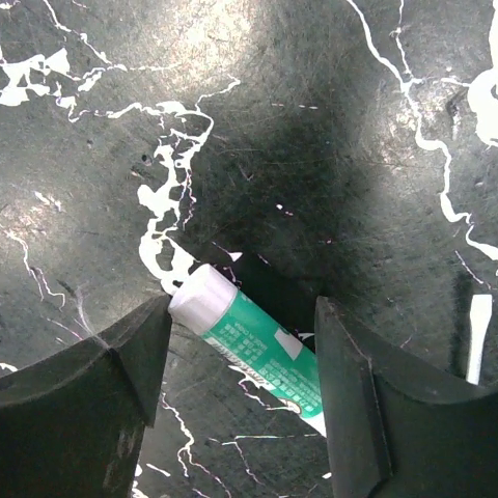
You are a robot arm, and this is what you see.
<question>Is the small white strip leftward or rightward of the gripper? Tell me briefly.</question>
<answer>I'd say right.</answer>
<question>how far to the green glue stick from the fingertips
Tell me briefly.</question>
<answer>About 18 mm.</answer>
